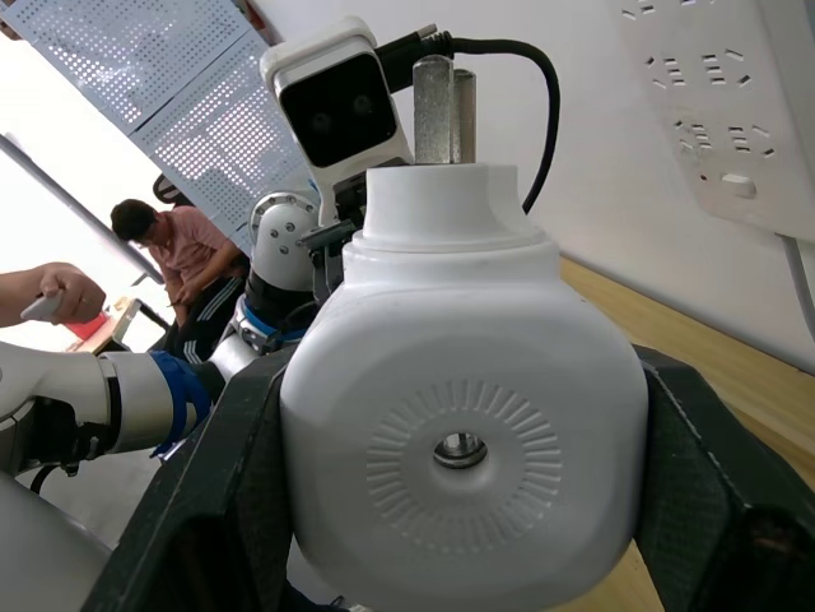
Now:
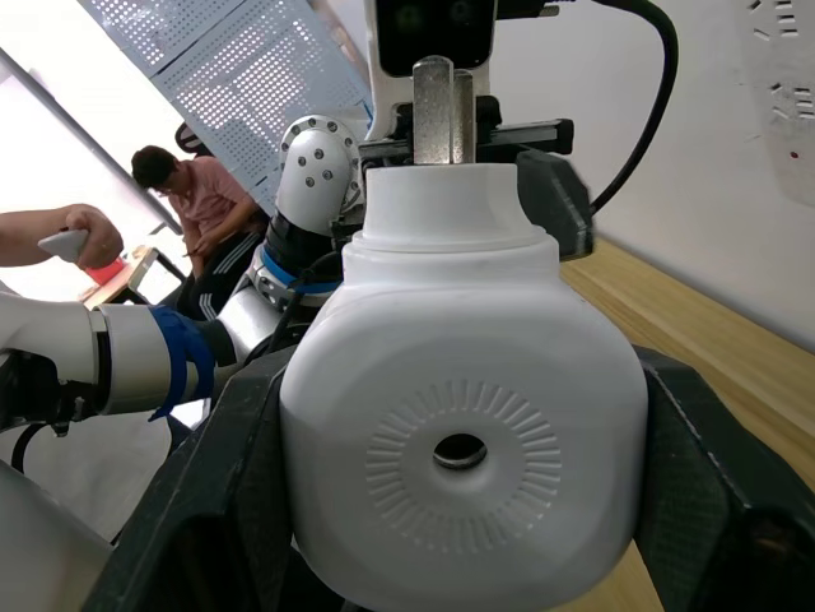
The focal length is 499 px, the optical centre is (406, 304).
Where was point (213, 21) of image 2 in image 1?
[187, 78]
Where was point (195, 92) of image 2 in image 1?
[173, 146]
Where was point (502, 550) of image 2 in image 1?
moved
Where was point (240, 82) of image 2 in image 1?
[216, 133]
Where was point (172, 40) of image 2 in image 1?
[148, 98]
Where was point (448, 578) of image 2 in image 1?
moved
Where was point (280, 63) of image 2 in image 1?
[254, 113]
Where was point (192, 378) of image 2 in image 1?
[191, 417]
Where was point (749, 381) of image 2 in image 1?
[702, 379]
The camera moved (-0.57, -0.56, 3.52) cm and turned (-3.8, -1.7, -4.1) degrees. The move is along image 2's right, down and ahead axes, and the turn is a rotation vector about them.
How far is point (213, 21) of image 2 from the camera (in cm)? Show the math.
In image 1: (187, 78)
Lens distortion: small
With the camera's turn undone = (187, 78) rotated by (3.8, 1.7, 4.1) degrees = (216, 25)
Disparity in y = 25 - 21 = 4 px, too small to triangulate
Depth by eye: about 121.2 cm
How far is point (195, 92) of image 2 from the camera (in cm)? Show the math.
In image 1: (173, 146)
Lens distortion: small
With the camera's turn undone = (173, 146) rotated by (3.8, 1.7, 4.1) degrees = (198, 95)
Disparity in x = 198 - 195 = 3 px, too small to triangulate
Depth by eye: about 128.3 cm
